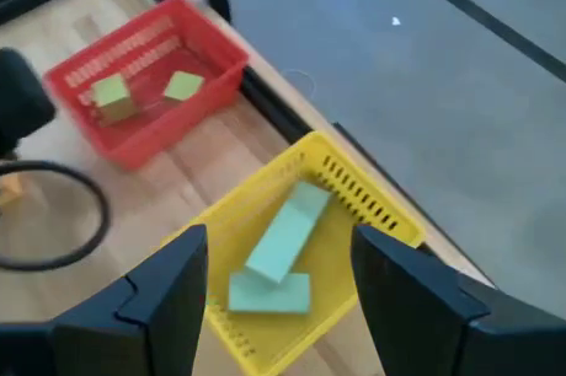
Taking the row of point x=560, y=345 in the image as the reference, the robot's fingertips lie above it.
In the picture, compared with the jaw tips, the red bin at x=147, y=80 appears higher.
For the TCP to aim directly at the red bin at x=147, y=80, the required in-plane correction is 11.2 centimetres left and 0.2 centimetres up.
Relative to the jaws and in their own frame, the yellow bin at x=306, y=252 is 3.8 centimetres right, 11.9 centimetres down and 18.6 centimetres forward.
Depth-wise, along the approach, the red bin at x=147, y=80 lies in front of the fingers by 31.6 centimetres.
